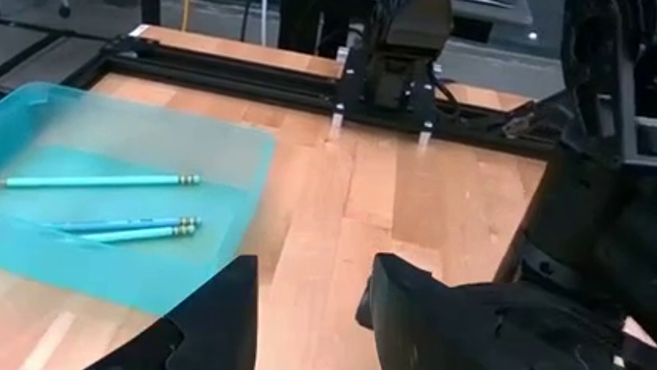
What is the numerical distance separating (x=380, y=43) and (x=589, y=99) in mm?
386

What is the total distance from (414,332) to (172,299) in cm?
30.6

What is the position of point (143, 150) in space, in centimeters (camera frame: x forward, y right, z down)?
(50.8, -18.9, -3.6)

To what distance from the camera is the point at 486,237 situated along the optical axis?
0.519 m

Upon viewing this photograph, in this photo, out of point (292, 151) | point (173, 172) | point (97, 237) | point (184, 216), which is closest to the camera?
point (97, 237)

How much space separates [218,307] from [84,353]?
0.314 m

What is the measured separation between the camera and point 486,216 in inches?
21.48

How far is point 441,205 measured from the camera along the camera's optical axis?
1.796ft

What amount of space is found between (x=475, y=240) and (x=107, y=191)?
1.171ft

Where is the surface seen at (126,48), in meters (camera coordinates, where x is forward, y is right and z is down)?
(0.687, -0.281, -0.189)

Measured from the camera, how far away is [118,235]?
423mm

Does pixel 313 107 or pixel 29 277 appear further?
pixel 313 107

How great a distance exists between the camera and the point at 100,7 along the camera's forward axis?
3352 mm

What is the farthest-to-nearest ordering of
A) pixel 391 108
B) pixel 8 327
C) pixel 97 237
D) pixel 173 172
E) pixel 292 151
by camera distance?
1. pixel 391 108
2. pixel 292 151
3. pixel 173 172
4. pixel 97 237
5. pixel 8 327

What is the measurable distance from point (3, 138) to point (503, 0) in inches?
32.42

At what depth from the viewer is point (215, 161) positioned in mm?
507

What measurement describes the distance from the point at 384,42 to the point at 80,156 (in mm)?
349

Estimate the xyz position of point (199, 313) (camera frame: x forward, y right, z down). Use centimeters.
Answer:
(7.4, -1.9, 1.9)

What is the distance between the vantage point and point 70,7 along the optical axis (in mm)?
3247

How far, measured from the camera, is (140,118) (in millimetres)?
496

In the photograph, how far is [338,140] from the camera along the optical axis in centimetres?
61.7

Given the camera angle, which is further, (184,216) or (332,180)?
(332,180)
